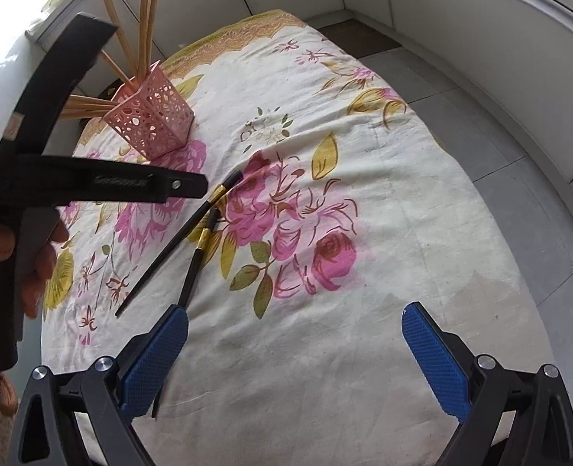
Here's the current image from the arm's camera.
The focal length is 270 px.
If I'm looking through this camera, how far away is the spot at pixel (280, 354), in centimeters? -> Roughly 16.5cm from the viewpoint.
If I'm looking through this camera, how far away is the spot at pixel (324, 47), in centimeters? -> Roughly 31.6cm from the viewpoint.
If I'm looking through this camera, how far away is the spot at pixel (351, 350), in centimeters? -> Roughly 15.1cm from the viewpoint.
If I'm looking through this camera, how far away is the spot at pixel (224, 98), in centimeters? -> Roughly 33.0cm from the viewpoint.
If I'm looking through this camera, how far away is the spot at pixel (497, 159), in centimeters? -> Roughly 46.8cm from the viewpoint.
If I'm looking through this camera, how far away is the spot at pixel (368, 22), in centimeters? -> Roughly 82.5cm from the viewpoint.
